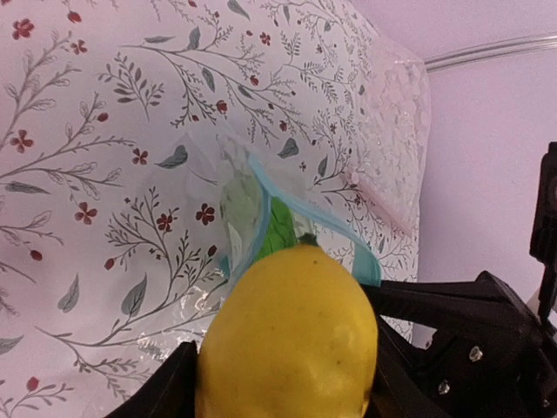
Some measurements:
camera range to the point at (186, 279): 8 in.
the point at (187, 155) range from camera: 9 in.
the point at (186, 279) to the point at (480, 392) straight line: 8 in.
